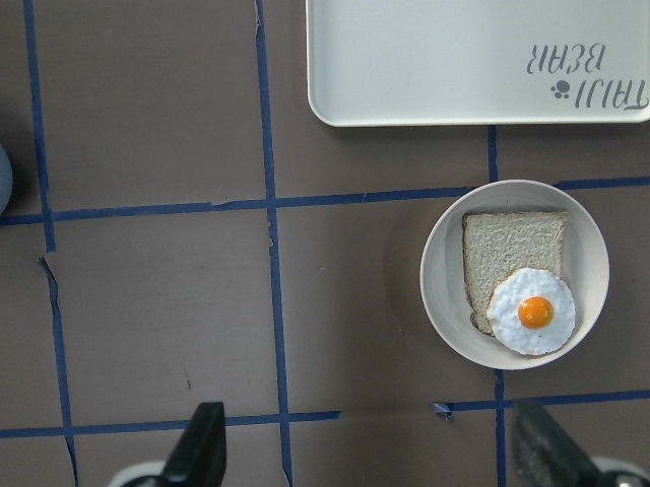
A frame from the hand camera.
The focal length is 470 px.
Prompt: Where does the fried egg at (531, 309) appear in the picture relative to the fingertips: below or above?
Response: In the picture, the fried egg at (531, 309) is above the fingertips.

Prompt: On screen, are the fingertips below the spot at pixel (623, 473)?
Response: No.

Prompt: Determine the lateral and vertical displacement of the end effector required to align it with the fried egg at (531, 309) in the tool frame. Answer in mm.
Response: It's 195 millimetres to the right and 46 millimetres down.

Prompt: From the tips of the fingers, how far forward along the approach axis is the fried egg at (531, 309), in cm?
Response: 32.4 centimetres from the fingertips.

